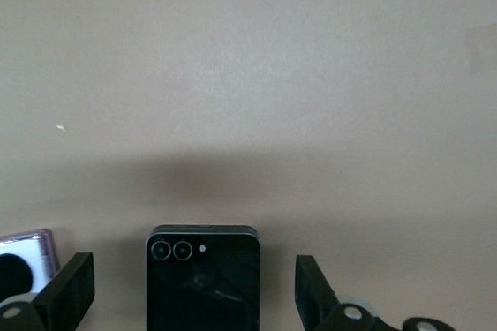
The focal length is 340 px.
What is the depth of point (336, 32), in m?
0.22
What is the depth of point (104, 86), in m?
0.22
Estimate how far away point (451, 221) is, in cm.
22.4
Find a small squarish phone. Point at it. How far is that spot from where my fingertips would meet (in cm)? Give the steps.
Where the fingertips would meet: at (195, 262), depth ~ 16.4 cm
Small squarish phone: at (201, 267), depth ~ 21.1 cm
Forward = object depth - fingertip depth = 21.1 - 16.4 = 4.7 cm
Right of the fingertips ~ 0.1 cm
Down from the fingertips ~ 2.1 cm
Straight-line distance = sqrt(forward**2 + right**2 + down**2) = sqrt(4.7**2 + 0.1**2 + 2.1**2) = 5.1 cm
